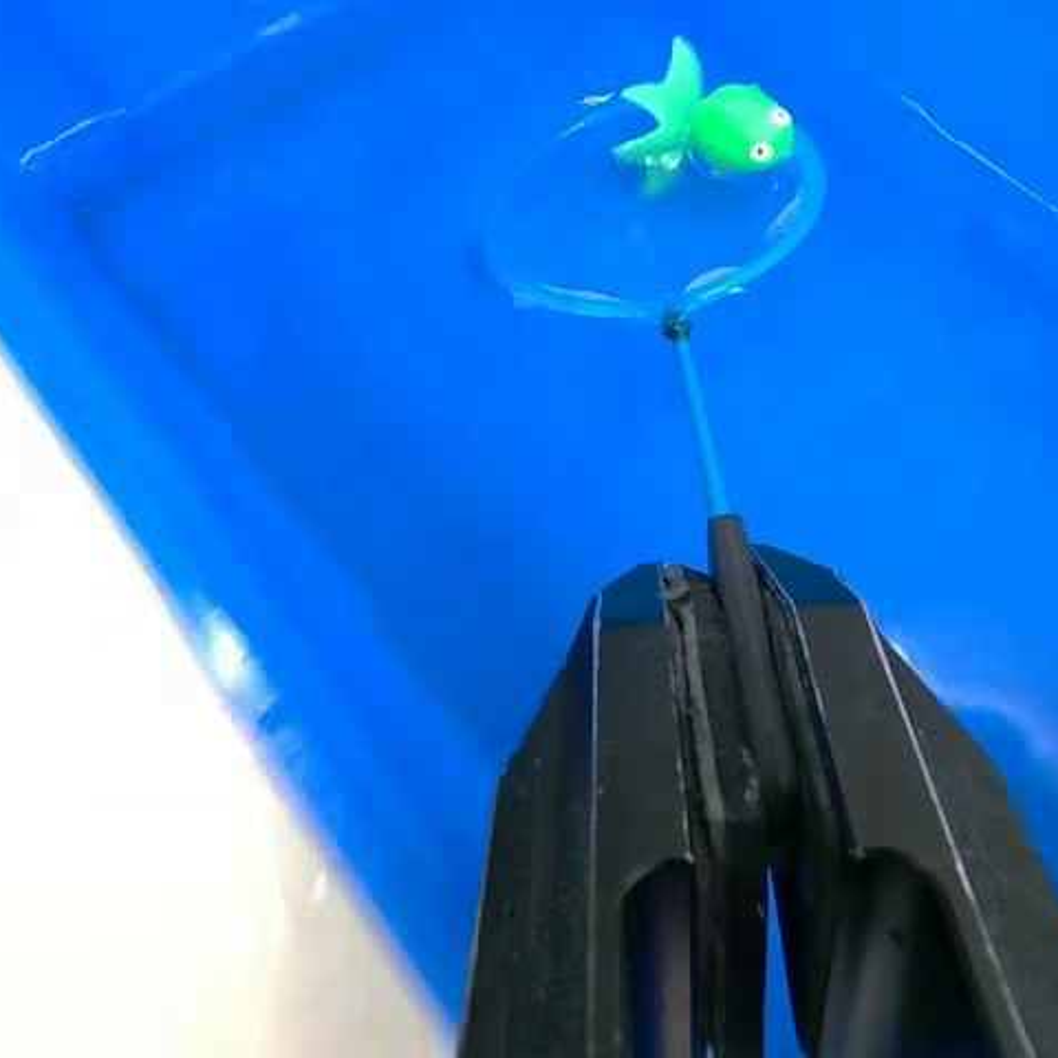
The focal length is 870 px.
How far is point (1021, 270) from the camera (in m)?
0.189
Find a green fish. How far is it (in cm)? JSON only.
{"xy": [713, 122], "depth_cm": 17.1}
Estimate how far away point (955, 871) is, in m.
0.056
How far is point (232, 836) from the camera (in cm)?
15.4
